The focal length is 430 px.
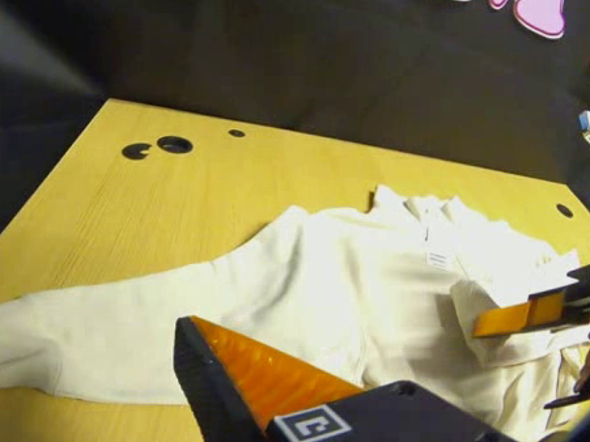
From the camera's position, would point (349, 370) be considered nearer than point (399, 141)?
Yes

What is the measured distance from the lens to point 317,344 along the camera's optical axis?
13.63 inches

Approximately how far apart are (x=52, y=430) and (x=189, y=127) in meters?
0.538

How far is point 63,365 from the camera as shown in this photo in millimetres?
270

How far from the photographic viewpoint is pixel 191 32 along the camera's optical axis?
1.805 ft

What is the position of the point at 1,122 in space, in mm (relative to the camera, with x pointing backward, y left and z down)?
(-532, 464, -175)

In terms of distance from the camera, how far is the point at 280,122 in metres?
0.700

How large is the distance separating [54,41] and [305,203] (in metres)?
0.466

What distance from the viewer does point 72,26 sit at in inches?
19.39

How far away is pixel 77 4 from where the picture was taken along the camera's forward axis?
46.8 cm

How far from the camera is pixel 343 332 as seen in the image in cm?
36.1

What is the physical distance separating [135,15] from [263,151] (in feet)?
0.998

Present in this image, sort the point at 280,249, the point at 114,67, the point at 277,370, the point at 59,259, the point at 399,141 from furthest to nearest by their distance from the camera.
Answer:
the point at 399,141, the point at 114,67, the point at 280,249, the point at 59,259, the point at 277,370

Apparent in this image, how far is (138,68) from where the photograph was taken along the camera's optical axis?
57.6cm

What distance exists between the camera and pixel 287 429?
0.088 meters

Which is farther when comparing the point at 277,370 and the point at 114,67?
the point at 114,67

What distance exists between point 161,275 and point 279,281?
113 millimetres

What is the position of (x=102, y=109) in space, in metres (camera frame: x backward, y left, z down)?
(-0.609, 0.310, -0.209)

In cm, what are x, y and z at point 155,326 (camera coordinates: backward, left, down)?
(-33.4, 10.9, 10.3)

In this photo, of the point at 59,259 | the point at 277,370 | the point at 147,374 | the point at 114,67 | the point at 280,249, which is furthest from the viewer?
the point at 114,67

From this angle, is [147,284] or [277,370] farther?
[147,284]

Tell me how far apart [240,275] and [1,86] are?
48.8 centimetres

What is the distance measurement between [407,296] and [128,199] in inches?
13.32
